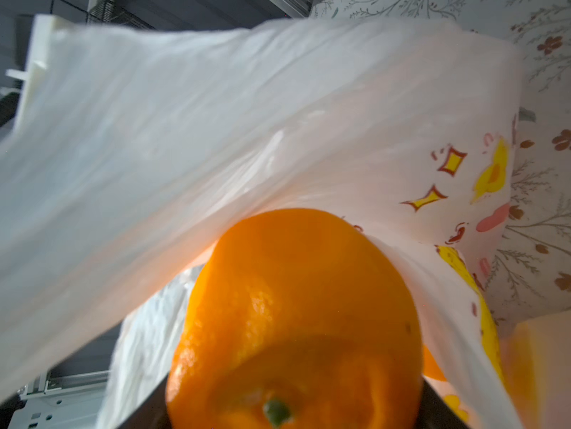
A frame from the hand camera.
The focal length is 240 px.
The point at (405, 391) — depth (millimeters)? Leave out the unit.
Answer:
56
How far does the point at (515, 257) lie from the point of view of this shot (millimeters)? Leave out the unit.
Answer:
187
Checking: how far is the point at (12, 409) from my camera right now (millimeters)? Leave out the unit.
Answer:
328
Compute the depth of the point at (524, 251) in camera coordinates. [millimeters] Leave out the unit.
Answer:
183
